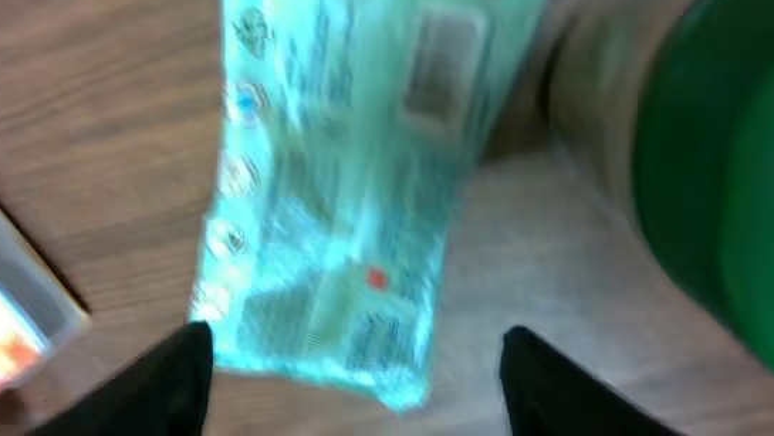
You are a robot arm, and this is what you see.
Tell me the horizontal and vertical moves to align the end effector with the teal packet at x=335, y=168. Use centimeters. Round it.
1 cm to the left, then 2 cm up.
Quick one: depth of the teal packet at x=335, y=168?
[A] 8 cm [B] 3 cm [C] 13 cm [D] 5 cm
C
